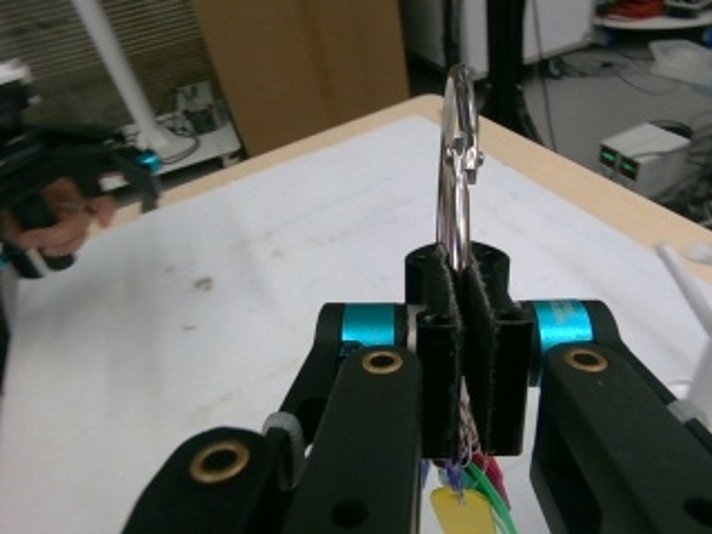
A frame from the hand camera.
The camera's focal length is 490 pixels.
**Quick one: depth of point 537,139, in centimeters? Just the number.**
148.4

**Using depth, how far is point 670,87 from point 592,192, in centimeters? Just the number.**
190.8

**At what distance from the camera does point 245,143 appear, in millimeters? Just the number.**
1945

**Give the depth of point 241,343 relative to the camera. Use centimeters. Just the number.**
39.8

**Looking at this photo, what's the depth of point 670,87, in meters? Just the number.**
1.900

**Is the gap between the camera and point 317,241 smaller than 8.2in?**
No.

